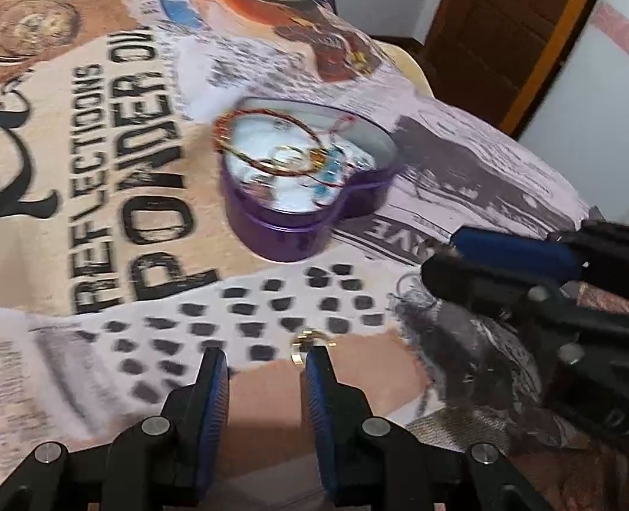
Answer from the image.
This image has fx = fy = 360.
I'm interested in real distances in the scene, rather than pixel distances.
So how far is pixel (557, 318) from pixel (495, 162)? A rough figure will do.
9 inches
what depth is pixel (367, 13) at
A rough figure will do.
64 inches
Taking 4 inches as the threshold, is pixel (88, 233) beyond it from the camera? Reply YES or NO.
YES
Does pixel (557, 318) appear closer to the camera than pixel (454, 294) in this picture? Reply YES or NO.
YES
Depth check: which is nearer the camera, pixel (495, 162) or pixel (22, 406)?
pixel (22, 406)
What's the distance to pixel (491, 168) from the camera position? A rough figure will do.
10 inches
